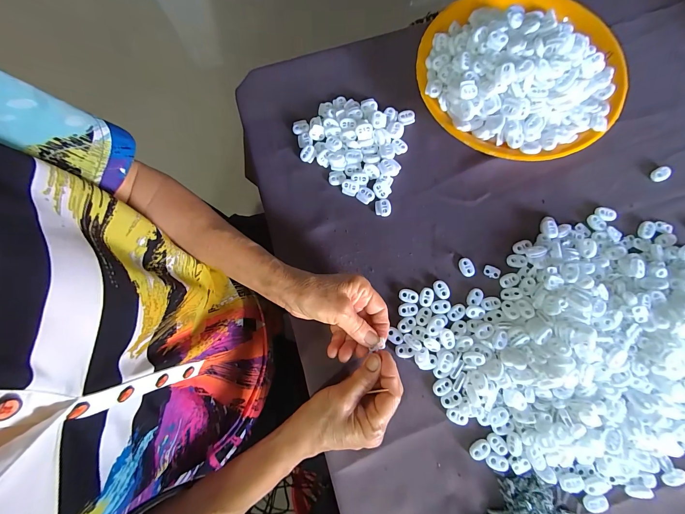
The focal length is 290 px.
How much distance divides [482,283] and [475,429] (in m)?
0.16

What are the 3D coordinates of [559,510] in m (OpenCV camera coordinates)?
(0.221, 0.258, 0.299)

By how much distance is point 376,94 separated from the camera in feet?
1.31

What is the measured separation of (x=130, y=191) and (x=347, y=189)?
231mm

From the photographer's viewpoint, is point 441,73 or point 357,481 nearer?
point 357,481

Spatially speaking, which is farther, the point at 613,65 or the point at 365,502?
the point at 613,65

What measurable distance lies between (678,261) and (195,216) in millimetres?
538

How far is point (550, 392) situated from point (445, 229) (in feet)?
0.67

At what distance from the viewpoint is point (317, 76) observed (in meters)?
0.42

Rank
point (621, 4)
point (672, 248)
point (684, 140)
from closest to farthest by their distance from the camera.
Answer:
point (672, 248)
point (684, 140)
point (621, 4)

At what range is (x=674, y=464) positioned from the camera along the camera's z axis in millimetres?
304

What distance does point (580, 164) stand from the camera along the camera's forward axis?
1.226 feet

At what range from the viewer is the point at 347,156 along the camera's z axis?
0.38 metres

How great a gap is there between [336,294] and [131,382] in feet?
0.55

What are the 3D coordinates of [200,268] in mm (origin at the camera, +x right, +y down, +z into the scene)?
(-154, 12, 319)

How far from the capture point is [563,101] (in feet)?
1.08

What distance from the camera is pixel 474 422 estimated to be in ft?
1.04

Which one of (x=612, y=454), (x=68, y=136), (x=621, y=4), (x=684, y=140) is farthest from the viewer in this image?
(x=621, y=4)

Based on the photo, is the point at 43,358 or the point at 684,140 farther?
the point at 684,140

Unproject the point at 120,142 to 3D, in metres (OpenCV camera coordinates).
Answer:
(-0.182, -0.094, 0.241)

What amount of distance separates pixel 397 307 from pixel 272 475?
0.20m

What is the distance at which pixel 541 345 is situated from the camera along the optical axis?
312mm

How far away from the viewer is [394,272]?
35.3cm
